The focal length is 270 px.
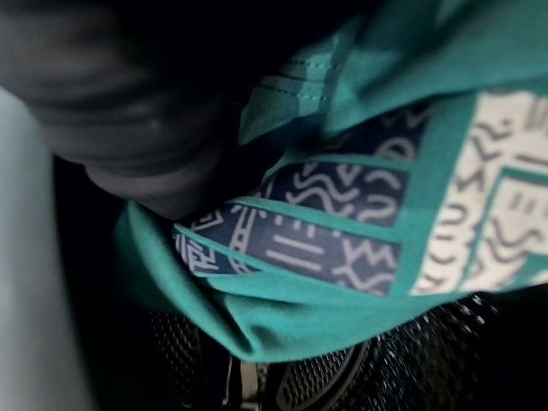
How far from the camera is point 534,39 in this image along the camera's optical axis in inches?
1.98

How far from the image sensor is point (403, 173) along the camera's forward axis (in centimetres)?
6.9

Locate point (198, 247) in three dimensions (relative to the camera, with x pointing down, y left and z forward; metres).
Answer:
(0.008, 0.017, 0.074)

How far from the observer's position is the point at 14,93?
2.39 inches

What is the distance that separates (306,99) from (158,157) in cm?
4.4

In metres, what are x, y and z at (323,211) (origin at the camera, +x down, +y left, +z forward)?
(-0.002, -0.016, 0.069)

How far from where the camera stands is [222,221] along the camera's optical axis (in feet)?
0.239

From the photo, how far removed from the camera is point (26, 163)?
0.068 metres

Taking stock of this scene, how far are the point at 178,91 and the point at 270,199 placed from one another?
0.035 metres

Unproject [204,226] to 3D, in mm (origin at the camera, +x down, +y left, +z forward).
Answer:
(2, 16, 75)

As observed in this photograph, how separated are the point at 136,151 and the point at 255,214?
3.5cm

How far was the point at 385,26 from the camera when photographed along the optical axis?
0.066m

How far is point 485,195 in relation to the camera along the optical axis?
0.061m

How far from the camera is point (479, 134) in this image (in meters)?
0.058

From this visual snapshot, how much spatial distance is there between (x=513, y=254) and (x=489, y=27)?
0.050 m

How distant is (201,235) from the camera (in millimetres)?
74

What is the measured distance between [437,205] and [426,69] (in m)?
0.031
